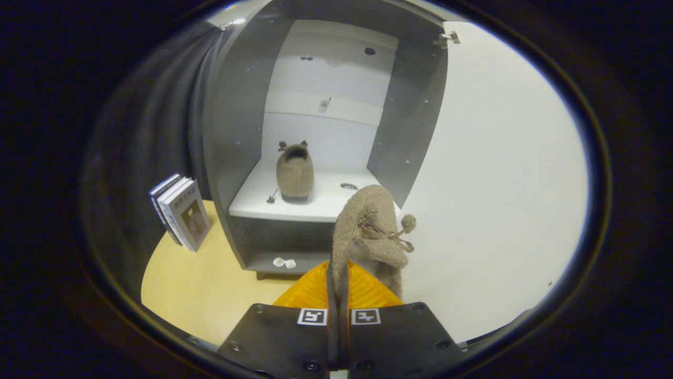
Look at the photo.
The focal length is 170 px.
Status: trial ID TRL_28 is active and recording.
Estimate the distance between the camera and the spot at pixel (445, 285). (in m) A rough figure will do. 0.20m
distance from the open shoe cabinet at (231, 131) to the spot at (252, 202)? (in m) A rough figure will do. 0.14m
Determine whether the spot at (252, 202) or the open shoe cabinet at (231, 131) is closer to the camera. The open shoe cabinet
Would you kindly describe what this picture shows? A gripper with orange fingers holds a brown shoe with a pom-pom lace in front of an open grey and white cabinet, where a similar shoe sits on a shelf, with some books standing to the left.
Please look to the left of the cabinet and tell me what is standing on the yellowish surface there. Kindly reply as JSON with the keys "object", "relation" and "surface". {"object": "books", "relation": "on", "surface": "yellowish tabletop"}
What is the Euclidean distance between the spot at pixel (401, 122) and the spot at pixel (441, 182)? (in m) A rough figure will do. 0.21m
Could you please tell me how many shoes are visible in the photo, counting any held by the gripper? Two shoes
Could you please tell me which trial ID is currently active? TRL_28
